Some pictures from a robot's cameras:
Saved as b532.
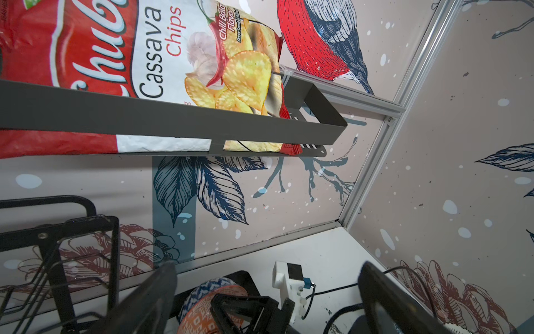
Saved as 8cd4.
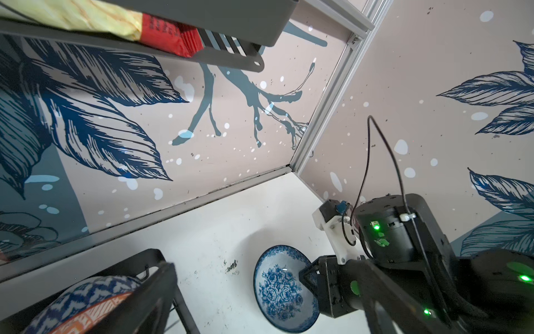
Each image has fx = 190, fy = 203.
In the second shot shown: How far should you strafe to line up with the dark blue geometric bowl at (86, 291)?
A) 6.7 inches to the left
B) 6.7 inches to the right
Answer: A
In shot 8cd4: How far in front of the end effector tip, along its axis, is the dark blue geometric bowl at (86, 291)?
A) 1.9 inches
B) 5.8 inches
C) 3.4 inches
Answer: A
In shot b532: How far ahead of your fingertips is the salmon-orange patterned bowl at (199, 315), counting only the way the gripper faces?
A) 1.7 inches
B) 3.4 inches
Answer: B
